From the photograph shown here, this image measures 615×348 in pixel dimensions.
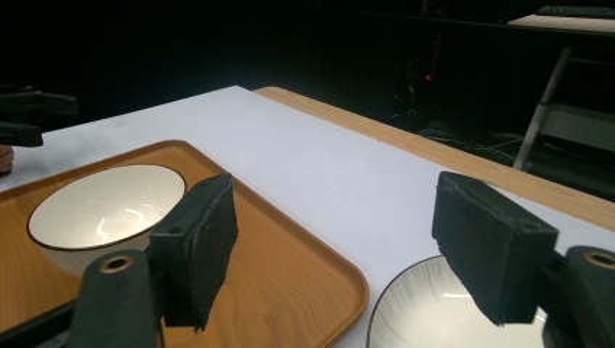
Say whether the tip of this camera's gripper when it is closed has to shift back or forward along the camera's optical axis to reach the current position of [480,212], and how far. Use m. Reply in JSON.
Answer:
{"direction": "back", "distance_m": 0.036}

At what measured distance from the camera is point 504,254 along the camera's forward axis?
68 mm

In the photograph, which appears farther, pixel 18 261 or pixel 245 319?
pixel 18 261

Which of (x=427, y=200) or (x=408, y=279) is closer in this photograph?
(x=408, y=279)

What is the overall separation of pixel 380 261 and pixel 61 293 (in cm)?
26.9

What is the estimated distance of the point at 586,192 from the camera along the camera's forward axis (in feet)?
4.859

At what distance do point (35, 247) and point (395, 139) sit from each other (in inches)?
19.03

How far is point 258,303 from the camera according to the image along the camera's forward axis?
0.804 ft

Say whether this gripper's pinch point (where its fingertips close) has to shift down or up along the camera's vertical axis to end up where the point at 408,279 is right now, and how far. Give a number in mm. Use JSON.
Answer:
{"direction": "down", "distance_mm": 72}

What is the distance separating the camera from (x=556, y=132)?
4.702ft

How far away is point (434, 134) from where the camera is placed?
1.941m

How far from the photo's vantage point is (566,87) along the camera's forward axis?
1366 mm

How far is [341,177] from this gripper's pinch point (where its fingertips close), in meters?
0.293

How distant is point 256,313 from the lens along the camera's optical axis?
0.781ft

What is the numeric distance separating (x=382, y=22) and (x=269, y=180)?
42.87 inches

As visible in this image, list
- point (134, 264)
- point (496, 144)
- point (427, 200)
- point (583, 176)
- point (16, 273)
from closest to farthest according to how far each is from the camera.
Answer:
point (134, 264) → point (16, 273) → point (427, 200) → point (583, 176) → point (496, 144)

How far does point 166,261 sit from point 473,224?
0.073 m

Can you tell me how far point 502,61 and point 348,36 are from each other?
2.631ft

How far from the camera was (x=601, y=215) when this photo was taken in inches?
14.31

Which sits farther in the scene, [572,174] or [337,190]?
[572,174]

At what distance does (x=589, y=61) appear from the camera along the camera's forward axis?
4.163ft

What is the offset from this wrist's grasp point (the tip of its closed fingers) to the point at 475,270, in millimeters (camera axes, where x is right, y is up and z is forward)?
(33, -18, -34)

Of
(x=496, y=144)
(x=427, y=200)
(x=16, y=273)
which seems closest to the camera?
(x=16, y=273)

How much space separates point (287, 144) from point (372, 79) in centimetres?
129.5

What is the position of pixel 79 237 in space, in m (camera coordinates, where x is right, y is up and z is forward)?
(-0.190, -0.053, 0.261)

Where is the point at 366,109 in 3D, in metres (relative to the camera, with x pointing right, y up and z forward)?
(0.326, 0.354, 1.737)

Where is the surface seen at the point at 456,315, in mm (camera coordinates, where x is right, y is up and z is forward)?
(109, -104, 229)
